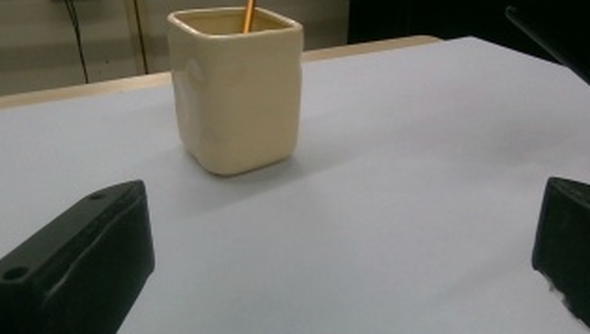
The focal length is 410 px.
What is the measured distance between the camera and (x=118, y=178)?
31.2 cm

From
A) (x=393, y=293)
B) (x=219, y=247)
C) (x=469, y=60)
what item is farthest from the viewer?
(x=469, y=60)

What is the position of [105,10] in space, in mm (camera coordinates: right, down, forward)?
(-625, -519, 1338)

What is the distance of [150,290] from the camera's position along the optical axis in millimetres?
223

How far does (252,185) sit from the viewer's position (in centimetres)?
31.1

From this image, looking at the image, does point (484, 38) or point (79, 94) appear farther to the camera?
point (484, 38)

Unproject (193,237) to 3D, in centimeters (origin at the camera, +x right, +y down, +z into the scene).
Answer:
(-6.5, 4.5, 26.0)

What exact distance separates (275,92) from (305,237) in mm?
107

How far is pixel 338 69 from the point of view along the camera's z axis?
0.54 meters

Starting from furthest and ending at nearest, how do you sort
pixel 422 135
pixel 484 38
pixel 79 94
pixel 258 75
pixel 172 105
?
pixel 484 38
pixel 79 94
pixel 172 105
pixel 422 135
pixel 258 75

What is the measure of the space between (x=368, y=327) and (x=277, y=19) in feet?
0.75

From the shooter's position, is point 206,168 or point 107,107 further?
point 107,107

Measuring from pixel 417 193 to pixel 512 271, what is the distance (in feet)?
0.29

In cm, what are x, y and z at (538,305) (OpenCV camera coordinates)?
(13.8, 7.8, 22.4)

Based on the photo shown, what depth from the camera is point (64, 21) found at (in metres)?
1.28

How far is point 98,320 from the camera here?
0.07 metres

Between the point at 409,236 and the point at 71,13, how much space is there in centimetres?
137.8

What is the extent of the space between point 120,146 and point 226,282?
0.608ft

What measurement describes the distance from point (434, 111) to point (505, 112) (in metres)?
0.08

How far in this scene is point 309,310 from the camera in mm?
216

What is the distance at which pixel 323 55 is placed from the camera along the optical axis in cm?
65.5

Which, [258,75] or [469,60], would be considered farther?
[469,60]

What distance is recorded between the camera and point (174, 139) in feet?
1.20
